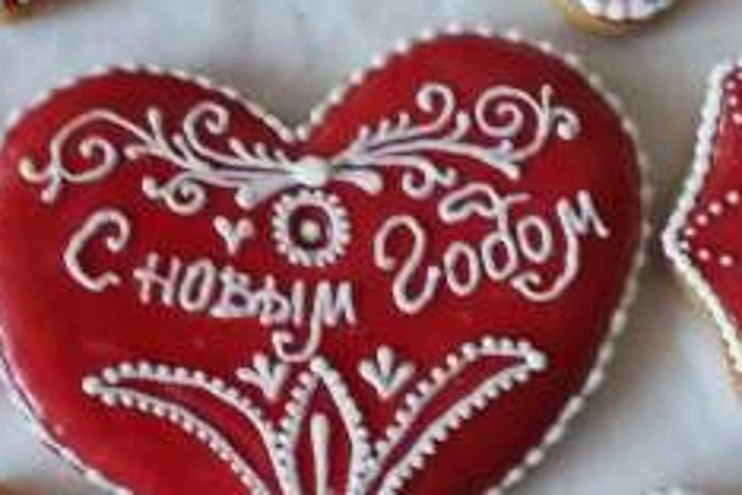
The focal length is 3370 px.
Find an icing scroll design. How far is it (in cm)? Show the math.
Pixel: (277, 172)
Edge pixels: (23, 166), (575, 134)
Apparent span = √((575 - 23)² + (166 - 134)²) = 553 px
Physical span ≈ 8.1 cm
Depth = focal length · physical span / apparent span = 3370 · 8.1 / 553 = 49.4 cm
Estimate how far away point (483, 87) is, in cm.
49.6
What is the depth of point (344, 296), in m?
0.491
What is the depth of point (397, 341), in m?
0.491
